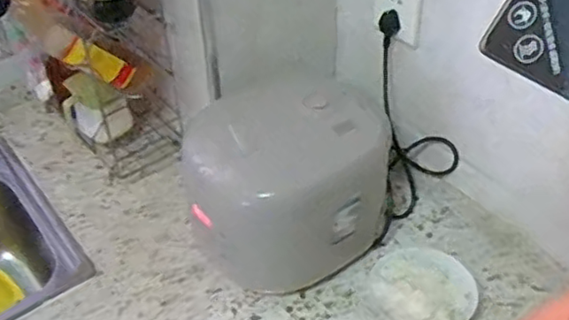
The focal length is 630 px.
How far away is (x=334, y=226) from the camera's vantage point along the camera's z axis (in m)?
0.808

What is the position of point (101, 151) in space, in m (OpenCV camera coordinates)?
(-0.305, -0.014, 1.051)

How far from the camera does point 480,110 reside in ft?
2.916

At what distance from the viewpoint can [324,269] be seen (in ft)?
2.767

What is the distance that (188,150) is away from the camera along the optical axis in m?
0.918

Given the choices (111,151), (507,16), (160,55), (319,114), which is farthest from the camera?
(111,151)

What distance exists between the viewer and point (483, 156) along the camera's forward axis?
0.913 meters

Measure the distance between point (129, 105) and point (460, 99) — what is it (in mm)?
511

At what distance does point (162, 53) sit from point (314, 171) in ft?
1.063

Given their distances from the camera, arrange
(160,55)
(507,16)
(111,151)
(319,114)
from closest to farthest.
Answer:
1. (507,16)
2. (319,114)
3. (160,55)
4. (111,151)

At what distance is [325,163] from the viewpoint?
30.50 inches

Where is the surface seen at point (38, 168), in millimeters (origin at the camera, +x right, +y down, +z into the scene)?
(-411, 14, 1055)

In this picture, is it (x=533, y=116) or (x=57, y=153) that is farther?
(x=57, y=153)

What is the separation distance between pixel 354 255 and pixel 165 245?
280mm

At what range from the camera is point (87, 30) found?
87.6cm

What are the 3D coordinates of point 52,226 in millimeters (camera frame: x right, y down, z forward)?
(-365, 105, 994)

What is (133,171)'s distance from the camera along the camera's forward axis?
1.036 m

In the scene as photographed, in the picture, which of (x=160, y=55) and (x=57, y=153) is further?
(x=57, y=153)

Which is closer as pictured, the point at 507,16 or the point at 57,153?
the point at 507,16

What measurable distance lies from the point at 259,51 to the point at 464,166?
1.139ft

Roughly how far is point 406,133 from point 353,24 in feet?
0.607

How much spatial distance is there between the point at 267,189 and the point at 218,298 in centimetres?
18.6

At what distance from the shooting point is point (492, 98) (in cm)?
87.2
